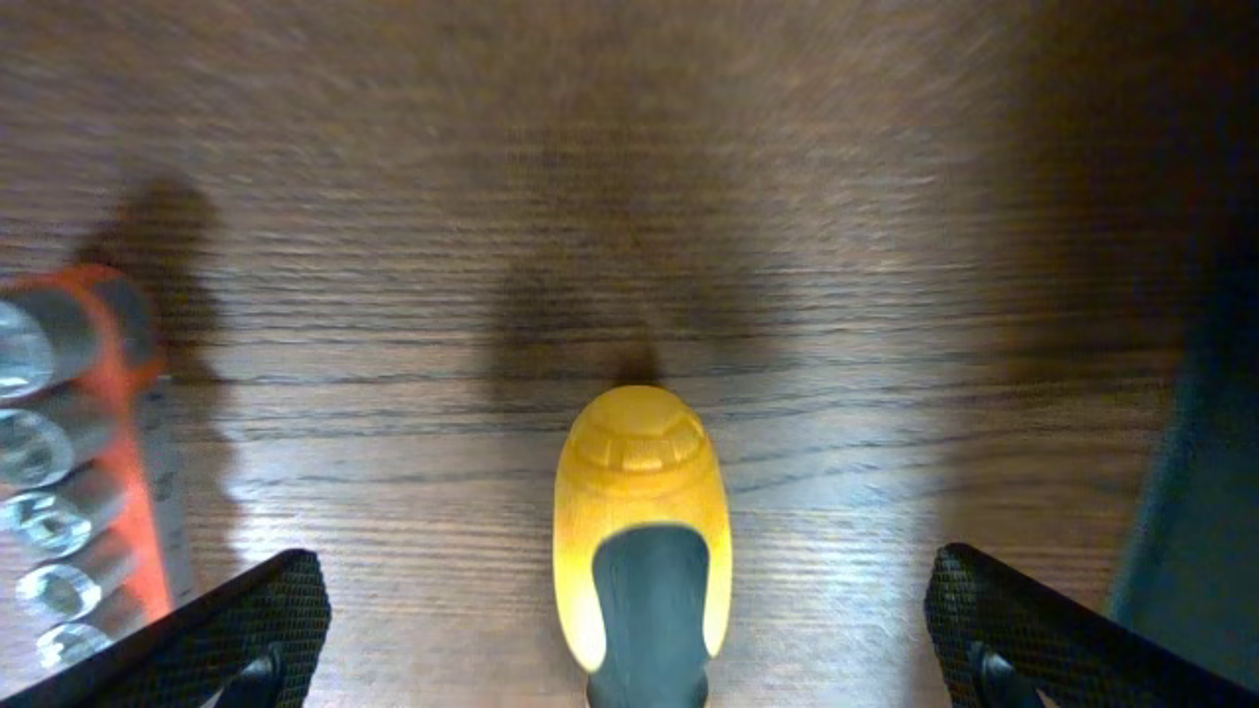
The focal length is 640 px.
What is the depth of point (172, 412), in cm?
11.9
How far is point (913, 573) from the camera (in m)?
0.13
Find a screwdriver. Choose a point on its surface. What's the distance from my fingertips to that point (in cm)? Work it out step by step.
Where the fingertips would meet: at (625, 581), depth ≈ 9.5 cm
Screwdriver: at (644, 551), depth ≈ 9.5 cm
Ahead = object depth - fingertip depth = 9.5 - 9.5 = 0.0 cm
Right of the fingertips ≈ 0.3 cm
Down from the fingertips ≈ -0.4 cm
Distance = √(ahead² + right² + down²) = √(0.0² + 0.3² + (-0.4)²) = 0.5 cm
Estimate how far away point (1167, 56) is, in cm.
10.2
